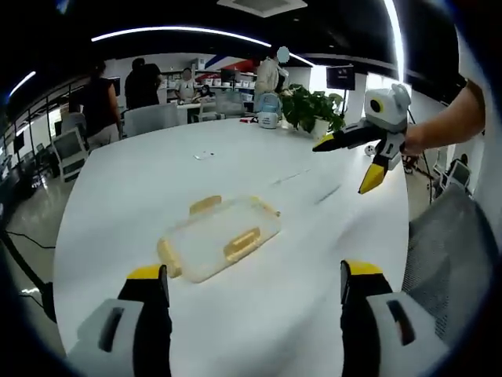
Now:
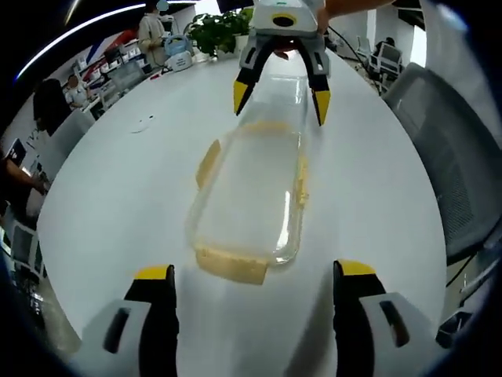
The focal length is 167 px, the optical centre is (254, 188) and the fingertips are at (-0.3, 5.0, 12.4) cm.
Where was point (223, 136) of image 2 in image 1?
[237, 196]
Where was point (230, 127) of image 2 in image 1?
[252, 192]
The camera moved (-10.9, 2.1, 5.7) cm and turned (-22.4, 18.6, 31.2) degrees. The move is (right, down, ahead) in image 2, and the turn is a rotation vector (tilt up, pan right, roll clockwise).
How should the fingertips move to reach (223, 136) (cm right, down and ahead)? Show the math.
In image 1: (237, 196)
Lens distortion: small
Without the rotation = (237, 196) rotated by (22.4, -18.6, -31.2) degrees = (167, 154)
Shift in x = 167 - 223 = -56 px
Pixels from centre = 167 - 254 = -87 px
Depth = (focal length * move right - pixels from centre * move ahead) / shift = (167 * (-10.9) - (-87) * 5.7) / (-56) = (-1820.3 - (-495.9)) / (-56) = -1324.4 / (-56) = 23.7 cm
Right of the camera: about -4.5 cm
Down from the camera: about -7.7 cm
Offset = (right, down, depth) - fingertips = (-4.5, -7.7, 23.7) - (-0.3, 5.0, 12.4) = (-4.2, -12.7, 11.3) cm
Between the fingers? no
